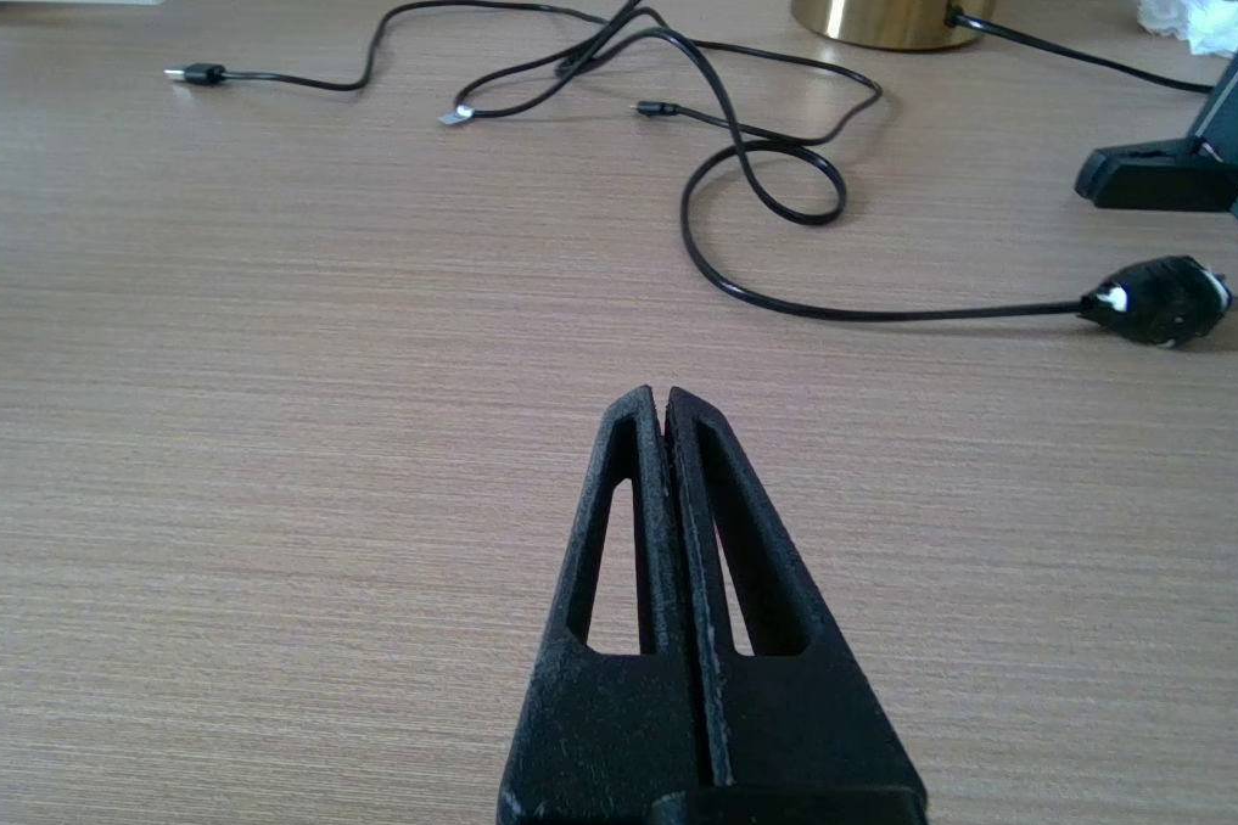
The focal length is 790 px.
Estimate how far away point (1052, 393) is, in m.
0.28
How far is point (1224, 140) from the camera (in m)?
0.35
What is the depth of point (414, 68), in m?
0.45
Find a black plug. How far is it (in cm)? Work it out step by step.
Pixel: (1161, 302)
Edges: (1144, 261), (1165, 344)
Apparent size = √((1165 − 1144)² + (344 − 261)²) = 86 px
True size ≈ 3.2 cm
Depth = focal length × true size ÷ apparent size = 790 × 3.2 ÷ 86 = 29.4 cm
